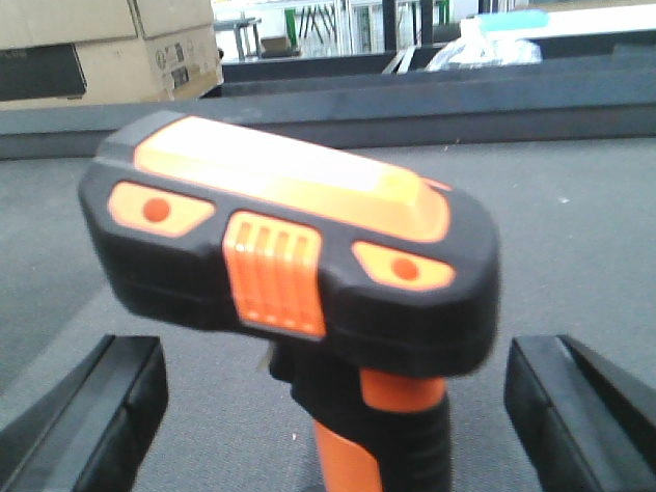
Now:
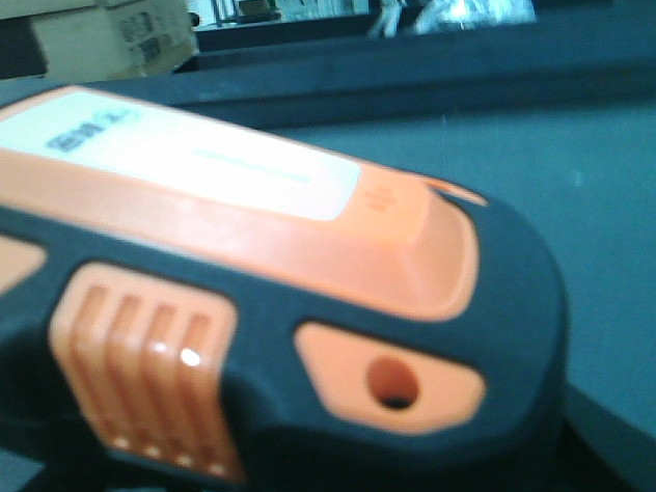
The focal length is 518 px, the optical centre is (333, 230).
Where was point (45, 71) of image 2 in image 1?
[84, 91]
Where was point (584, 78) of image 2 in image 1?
[575, 115]
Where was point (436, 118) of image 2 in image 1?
[439, 147]
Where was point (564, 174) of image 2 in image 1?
[550, 199]
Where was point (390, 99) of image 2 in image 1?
[397, 128]
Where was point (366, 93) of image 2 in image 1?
[375, 122]
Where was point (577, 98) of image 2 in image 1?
[569, 133]
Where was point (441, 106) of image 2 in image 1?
[444, 136]
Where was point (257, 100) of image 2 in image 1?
[276, 124]
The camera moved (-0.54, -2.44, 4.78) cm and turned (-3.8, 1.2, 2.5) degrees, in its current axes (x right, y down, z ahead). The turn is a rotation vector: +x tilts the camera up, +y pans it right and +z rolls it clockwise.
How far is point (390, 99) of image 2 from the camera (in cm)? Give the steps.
Same point in image 1: (397, 128)
Lens distortion: small
With the camera's turn undone = (397, 128) rotated by (3.8, -1.2, -2.5) degrees = (382, 90)
Shift in y = 90 - 99 = -9 px, too small to triangulate
Depth by eye: about 63.2 cm
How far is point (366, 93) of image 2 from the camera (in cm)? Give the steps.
Same point in image 1: (375, 122)
Lens distortion: small
With the camera's turn undone = (375, 122) rotated by (3.8, -1.2, -2.5) degrees = (359, 84)
Shift in y = 84 - 93 = -9 px, too small to triangulate
Depth by eye: about 63.3 cm
